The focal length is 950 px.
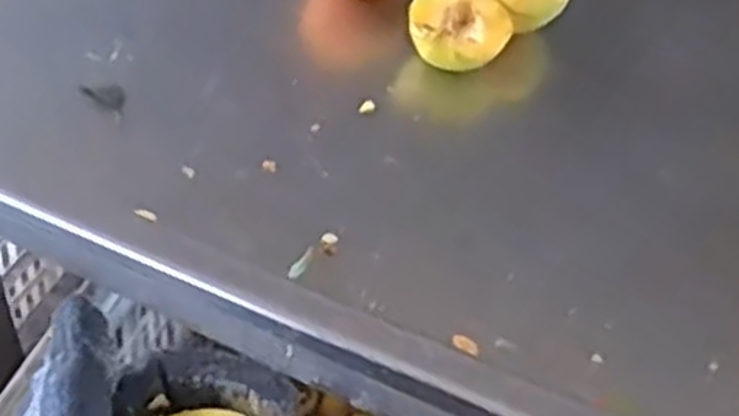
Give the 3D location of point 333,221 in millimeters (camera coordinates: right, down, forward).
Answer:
(-19, 7, 502)

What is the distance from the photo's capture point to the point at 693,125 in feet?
1.900

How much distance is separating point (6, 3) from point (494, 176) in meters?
0.325

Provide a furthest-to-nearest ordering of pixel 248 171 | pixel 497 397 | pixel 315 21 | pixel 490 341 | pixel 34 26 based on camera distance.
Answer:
pixel 315 21, pixel 34 26, pixel 248 171, pixel 490 341, pixel 497 397

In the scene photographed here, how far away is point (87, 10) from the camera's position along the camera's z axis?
0.594 m

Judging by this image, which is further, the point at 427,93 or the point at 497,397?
the point at 427,93

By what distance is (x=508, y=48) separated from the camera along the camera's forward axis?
61.2 cm

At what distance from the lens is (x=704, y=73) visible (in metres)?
0.603

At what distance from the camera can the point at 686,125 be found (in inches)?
22.76

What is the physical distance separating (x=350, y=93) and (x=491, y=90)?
87 mm

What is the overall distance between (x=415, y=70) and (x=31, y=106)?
23.5 cm

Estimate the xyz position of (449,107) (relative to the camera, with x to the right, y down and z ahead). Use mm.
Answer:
(47, -59, 580)

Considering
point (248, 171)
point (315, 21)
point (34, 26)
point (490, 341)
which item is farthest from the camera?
point (315, 21)

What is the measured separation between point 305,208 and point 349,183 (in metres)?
0.032

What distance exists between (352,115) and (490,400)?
0.757 ft

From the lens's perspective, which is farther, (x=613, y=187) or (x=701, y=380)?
(x=613, y=187)

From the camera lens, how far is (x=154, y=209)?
483 mm

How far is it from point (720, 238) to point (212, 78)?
295 mm

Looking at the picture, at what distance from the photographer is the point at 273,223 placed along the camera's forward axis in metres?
0.490

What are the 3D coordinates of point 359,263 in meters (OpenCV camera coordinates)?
(-0.006, 0.028, 0.484)

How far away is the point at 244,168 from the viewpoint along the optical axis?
51.7 cm

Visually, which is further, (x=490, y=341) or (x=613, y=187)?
(x=613, y=187)

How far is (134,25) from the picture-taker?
591 millimetres
